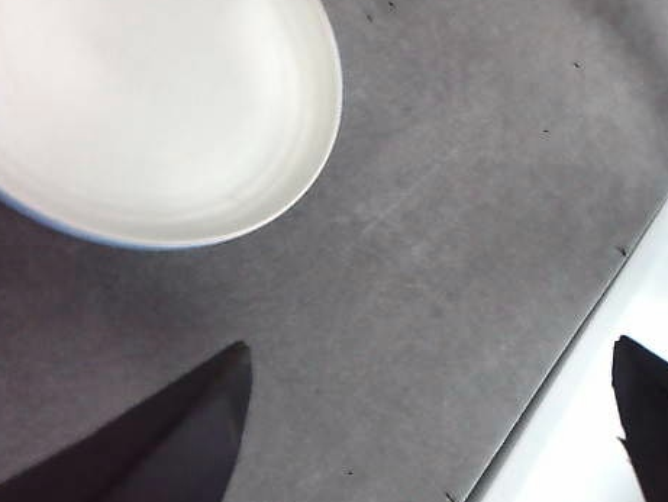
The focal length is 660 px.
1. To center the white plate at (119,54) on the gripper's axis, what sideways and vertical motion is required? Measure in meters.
Left by 0.146 meters, then up by 0.027 meters.
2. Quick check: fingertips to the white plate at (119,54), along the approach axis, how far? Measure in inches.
8.1 inches.
